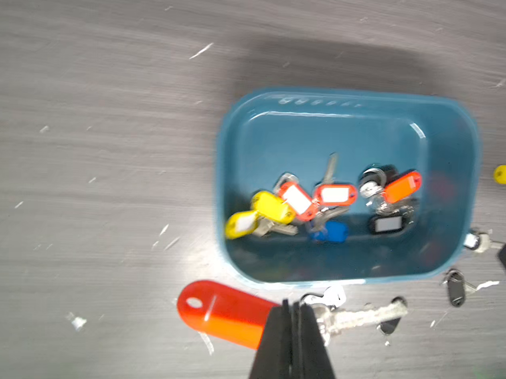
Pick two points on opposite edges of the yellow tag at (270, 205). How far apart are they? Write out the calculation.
Physical size ≈ 4.9 cm
Opposite edges: (253, 197), (294, 218)
Apparent size = √((294 − 253)² + (218 − 197)²) = 46 px
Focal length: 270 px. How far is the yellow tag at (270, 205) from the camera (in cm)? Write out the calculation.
Distance = focal length × physical size / apparent size = 270 × 4.9 / 46 = 28.8 cm
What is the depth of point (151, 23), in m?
0.248
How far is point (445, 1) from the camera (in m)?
0.293
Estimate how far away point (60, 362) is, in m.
0.282
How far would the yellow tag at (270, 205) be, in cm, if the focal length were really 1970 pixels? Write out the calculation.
Distance = focal length × physical size / apparent size = 1970 × 4.9 / 46 = 209.8 cm
